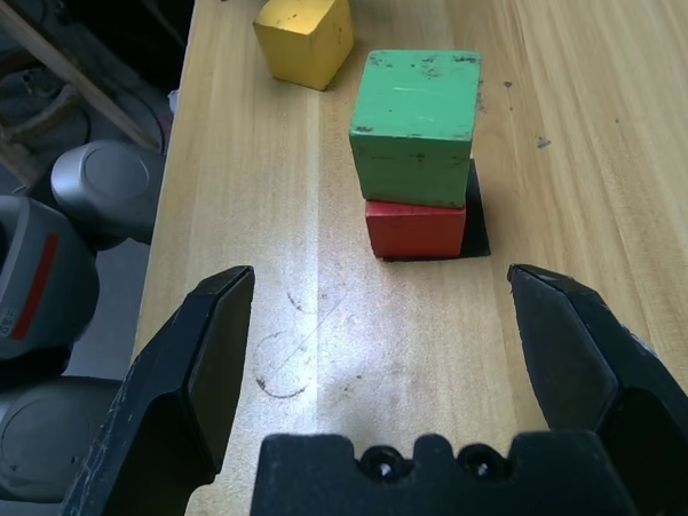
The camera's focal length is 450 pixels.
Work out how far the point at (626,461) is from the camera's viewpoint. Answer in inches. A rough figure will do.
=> 3
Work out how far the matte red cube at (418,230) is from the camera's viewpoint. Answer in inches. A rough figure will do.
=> 7
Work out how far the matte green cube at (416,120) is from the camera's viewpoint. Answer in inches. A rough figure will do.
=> 6
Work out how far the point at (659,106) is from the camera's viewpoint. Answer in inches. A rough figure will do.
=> 9
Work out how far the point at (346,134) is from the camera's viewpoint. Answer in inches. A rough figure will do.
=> 10
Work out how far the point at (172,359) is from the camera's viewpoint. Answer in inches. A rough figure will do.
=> 3
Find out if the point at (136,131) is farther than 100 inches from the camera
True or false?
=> false
